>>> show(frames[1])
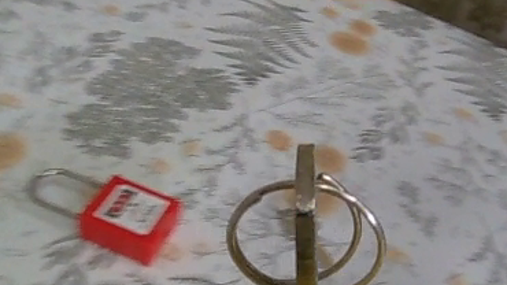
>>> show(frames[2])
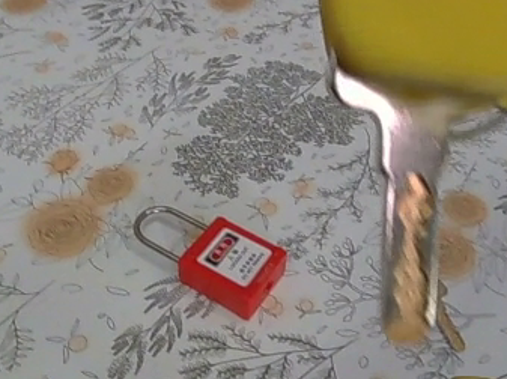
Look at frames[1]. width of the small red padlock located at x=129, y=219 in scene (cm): 3.9
